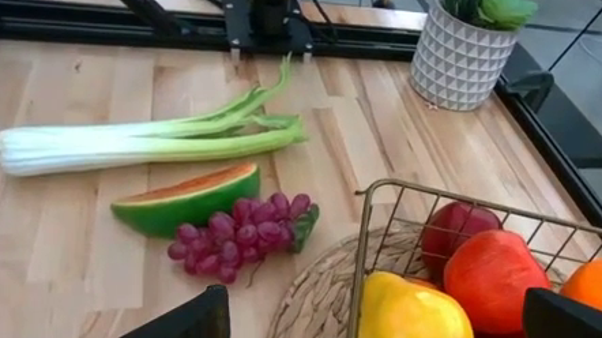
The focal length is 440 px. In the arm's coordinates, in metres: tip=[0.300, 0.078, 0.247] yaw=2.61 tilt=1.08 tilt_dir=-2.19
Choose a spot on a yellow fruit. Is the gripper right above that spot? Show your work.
Yellow fruit: pixel (413, 337)
Spot straight below the gripper: below the picture
Offset right in the picture ≈ 0.053 m
Offset up in the picture ≈ 0.062 m
Picture right, in the arm's axes = (cos(yaw), sin(yaw)) = (cos(2.61), sin(2.61)) = (-0.862, 0.507)
Picture up, in the arm's axes = (-sin(yaw), cos(yaw)) = (-0.507, -0.862)
Move = offset right × picture right + offset up × picture up = 0.053 × (-0.862, 0.507) + 0.062 × (-0.507, -0.862) = (-0.077, -0.027) m
Target = tip + move = (0.300, 0.078) + (-0.077, -0.027) = (0.223, 0.051) m
Length of the move = √((-0.077)² + (-0.027)²) = 0.082 m
Lined up (within 0.02 m)? 0.082 ≥ 0.02, so no
